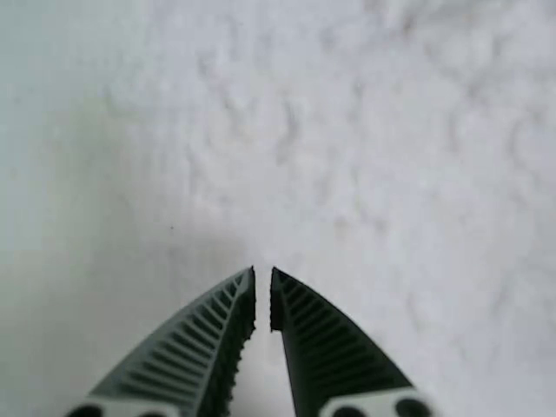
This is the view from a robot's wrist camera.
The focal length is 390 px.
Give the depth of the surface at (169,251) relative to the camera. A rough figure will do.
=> That's 7 in.
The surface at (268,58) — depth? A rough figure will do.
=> Approximately 7 in.
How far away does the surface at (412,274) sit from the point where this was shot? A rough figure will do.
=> Close to 6 in.
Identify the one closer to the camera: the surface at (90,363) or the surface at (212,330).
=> I'd say the surface at (212,330).
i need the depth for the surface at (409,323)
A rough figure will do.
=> Somewhere near 6 in.
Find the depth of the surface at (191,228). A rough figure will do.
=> It's 7 in away.
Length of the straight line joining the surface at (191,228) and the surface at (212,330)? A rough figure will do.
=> About 3 in.
